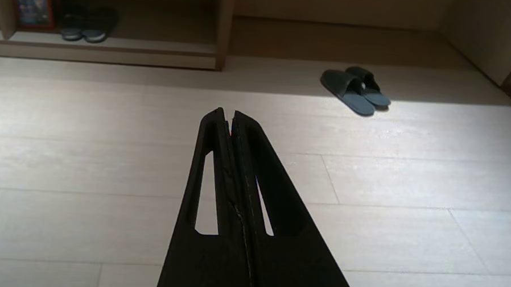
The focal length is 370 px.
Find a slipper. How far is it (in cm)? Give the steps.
Pixel: (344, 84)
Edges: (328, 70), (374, 110)
Size in the image = sqrt((374 - 328)^2 + (110 - 70)^2) = 61 px
Physical size ≈ 24.2 cm
Distance from the camera = focal length * physical size / size in the image = 370 * 24.2 / 61 = 146.8 cm
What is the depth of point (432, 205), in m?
1.02
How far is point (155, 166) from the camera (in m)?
1.05
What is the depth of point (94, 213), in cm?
90.6
